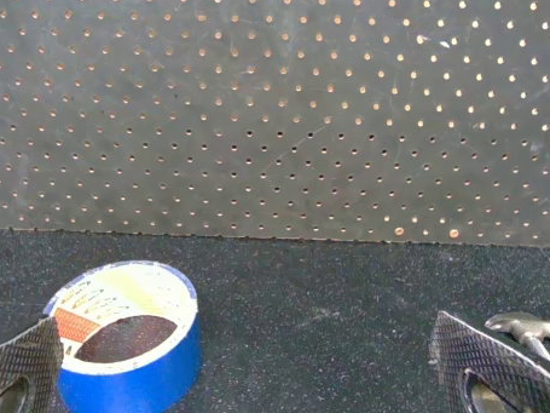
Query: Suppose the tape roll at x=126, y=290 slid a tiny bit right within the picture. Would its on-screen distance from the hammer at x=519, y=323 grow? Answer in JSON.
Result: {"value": "no"}
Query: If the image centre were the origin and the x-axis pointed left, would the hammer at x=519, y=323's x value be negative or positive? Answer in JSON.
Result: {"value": "negative"}
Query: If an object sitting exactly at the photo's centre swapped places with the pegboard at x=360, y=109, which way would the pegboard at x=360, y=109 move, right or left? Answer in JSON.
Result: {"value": "left"}
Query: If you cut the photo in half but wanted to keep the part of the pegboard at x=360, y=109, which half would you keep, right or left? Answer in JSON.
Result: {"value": "right"}
